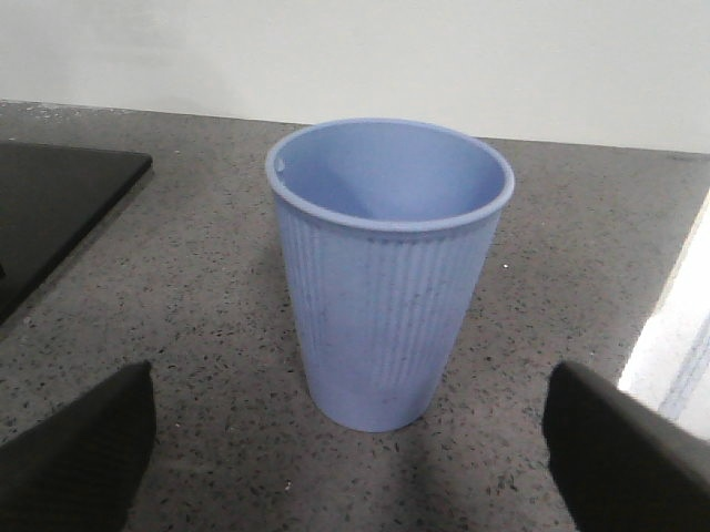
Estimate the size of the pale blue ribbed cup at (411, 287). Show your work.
Real size ≈ 11.1 cm
Opposite edges: (379, 119), (432, 396)
Size in pixels = √((432 − 379)² + (396 − 119)²) = 282 px
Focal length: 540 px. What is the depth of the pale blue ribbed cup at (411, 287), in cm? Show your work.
Distance = focal length × real size / size in pixels = 540 × 11.1 / 282 = 21.3 cm
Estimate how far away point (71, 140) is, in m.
0.433
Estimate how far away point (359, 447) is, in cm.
21.5
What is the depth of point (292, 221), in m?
0.163
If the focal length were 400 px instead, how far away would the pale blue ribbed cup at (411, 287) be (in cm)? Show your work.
Distance = focal length × real size / size in pixels = 400 × 11.1 / 282 = 15.7 cm
